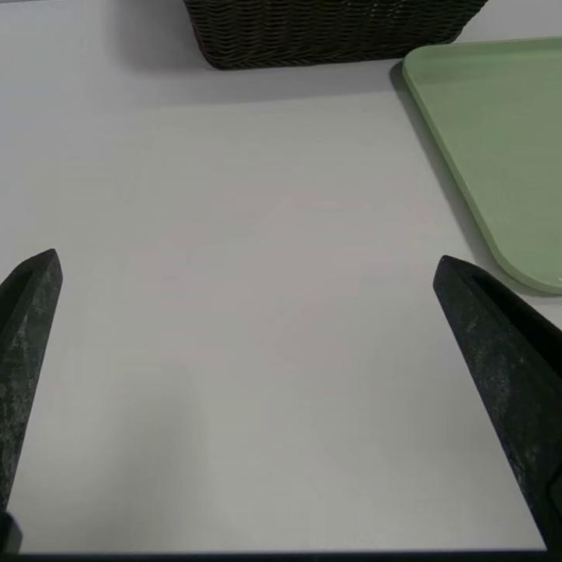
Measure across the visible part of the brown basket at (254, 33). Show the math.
Actual size ≈ 23.5 cm
Edges: (195, 34), (458, 34)
Size in the image = 458 − 195 = 263 px
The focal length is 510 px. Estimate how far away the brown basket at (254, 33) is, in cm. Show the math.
Distance from the camera = focal length × actual size ÷ size in the image = 510 × 23.5 ÷ 263 = 45.6 cm
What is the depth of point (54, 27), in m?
0.522
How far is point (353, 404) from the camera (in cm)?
27.6
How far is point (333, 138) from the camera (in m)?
0.402
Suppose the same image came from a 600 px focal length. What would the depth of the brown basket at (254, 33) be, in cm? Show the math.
Distance from the camera = focal length × actual size ÷ size in the image = 600 × 23.5 ÷ 263 = 53.6 cm
